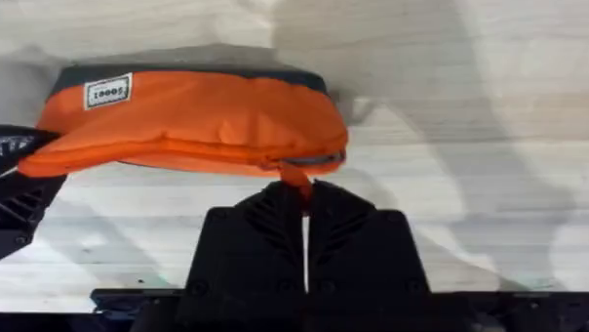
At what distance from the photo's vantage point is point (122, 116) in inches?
9.22

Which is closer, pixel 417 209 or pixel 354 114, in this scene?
pixel 354 114

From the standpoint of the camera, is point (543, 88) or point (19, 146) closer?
point (19, 146)

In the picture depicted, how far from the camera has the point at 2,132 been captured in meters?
0.23

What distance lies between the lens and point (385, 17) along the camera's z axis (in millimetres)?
243

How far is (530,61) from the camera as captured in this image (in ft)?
0.84

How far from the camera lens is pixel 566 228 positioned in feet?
1.22

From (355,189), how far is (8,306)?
57.7cm

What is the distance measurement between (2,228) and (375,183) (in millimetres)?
293

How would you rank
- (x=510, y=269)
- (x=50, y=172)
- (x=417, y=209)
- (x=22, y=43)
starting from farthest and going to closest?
(x=510, y=269) > (x=417, y=209) > (x=22, y=43) > (x=50, y=172)

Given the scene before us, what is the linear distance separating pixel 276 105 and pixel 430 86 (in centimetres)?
12.6

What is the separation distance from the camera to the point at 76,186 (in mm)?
377

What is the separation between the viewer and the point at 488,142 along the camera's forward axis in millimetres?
306

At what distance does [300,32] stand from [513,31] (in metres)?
0.15

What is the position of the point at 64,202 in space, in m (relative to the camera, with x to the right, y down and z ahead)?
(-0.251, 0.040, 0.396)

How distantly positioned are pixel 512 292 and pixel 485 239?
0.12 meters

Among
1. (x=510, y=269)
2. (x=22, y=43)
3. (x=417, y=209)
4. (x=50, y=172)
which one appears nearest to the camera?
(x=50, y=172)

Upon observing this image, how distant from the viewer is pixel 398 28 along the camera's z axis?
24.7cm

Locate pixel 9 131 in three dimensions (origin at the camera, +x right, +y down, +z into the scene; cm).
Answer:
(-18.4, -2.2, 23.5)

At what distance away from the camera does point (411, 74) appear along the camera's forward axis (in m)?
0.27

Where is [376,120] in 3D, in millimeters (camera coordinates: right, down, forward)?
(69, -38, 299)

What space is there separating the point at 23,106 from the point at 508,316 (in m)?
0.59

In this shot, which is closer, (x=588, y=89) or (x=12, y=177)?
(x=12, y=177)
